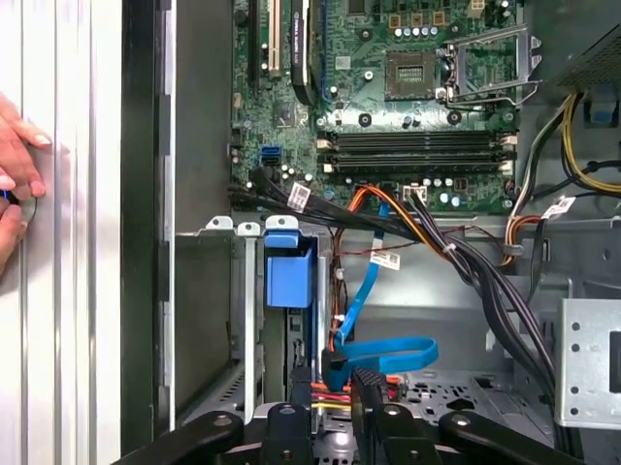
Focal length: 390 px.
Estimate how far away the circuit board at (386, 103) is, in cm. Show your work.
Real size ≈ 24.2 cm
Opposite edges: (234, 100), (513, 107)
Apparent size = √((513 - 234)² + (107 - 100)²) = 279 px
Distance = focal length · real size / apparent size = 390 · 24.2 / 279 = 33.8 cm
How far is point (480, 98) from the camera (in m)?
0.32
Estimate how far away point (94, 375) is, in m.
0.39
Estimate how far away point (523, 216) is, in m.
0.30
